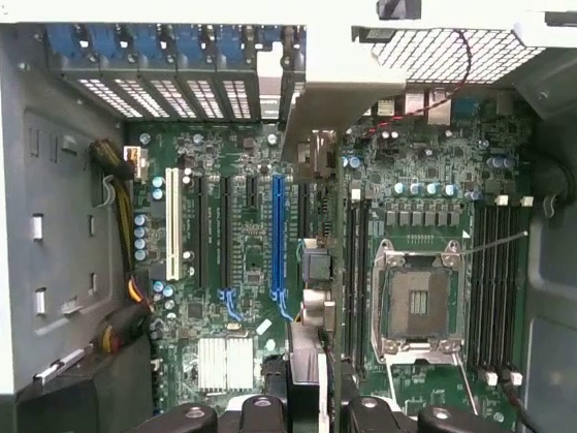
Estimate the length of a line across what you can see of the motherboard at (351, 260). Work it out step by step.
Physical span ≈ 31.7 cm
Opposite edges: (136, 258), (525, 263)
Span in the image = sqrt((525 - 136)^2 + (263 - 258)^2) = 389 px
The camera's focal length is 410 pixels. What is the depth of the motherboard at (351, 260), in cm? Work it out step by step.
Distance from the camera = focal length * physical span / span in the image = 410 * 31.7 / 389 = 33.4 cm
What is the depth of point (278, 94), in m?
0.255
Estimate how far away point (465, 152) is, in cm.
32.8
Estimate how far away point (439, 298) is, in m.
0.333
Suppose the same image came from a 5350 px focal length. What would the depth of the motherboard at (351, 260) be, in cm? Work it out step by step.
Distance from the camera = focal length * physical span / span in the image = 5350 * 31.7 / 389 = 436.0 cm
